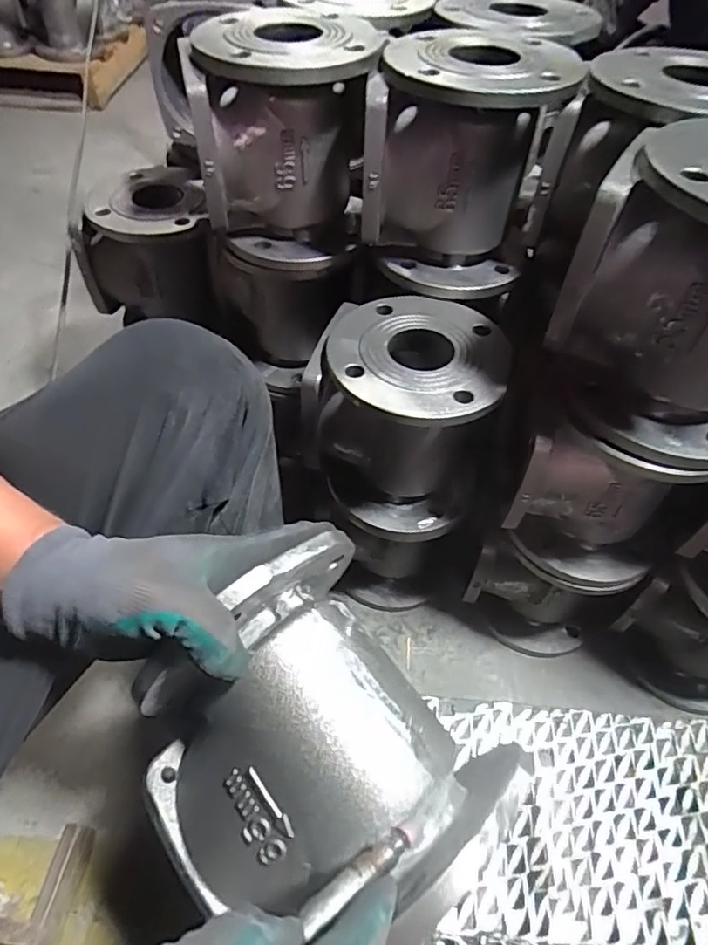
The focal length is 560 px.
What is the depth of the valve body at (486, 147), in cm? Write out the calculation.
Opposite edges: (469, 28), (469, 299)
True size ≈ 26.6 cm
Size in the image = 299 - 28 = 271 px
Distance from the camera = focal length · true size / size in the image = 560 · 26.6 / 271 = 55.0 cm
